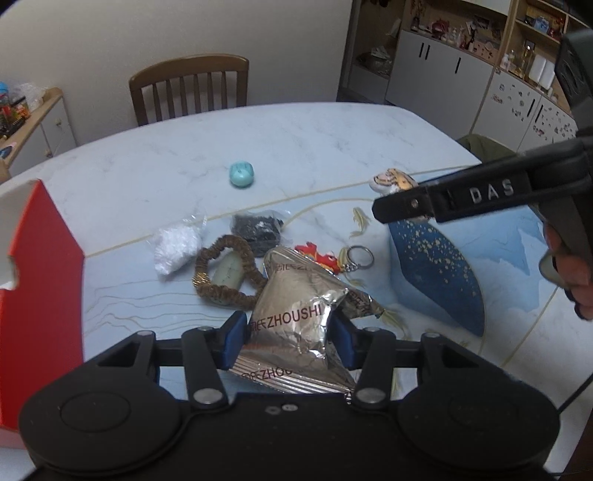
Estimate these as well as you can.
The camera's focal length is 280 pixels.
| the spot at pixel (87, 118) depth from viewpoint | 79 cm |
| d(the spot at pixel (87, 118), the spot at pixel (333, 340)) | 121 cm |
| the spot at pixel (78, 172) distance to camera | 34 cm |
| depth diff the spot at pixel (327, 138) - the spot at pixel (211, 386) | 37 cm |
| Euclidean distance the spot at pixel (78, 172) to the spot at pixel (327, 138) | 42 cm |
